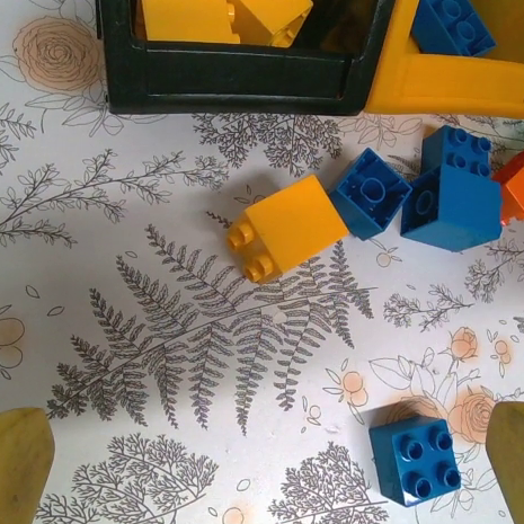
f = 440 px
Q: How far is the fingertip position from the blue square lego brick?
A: It's 0.134 m.
